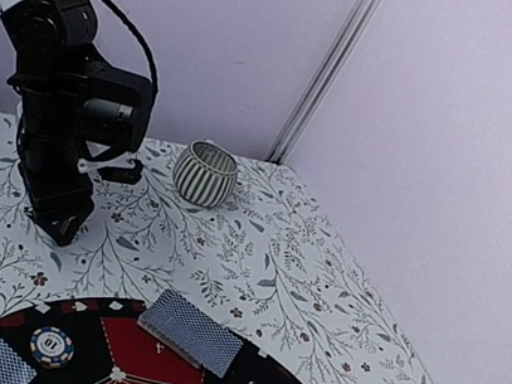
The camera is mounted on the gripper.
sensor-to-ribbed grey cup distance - 0.635 m
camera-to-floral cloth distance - 0.644 m
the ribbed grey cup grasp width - 0.098 m
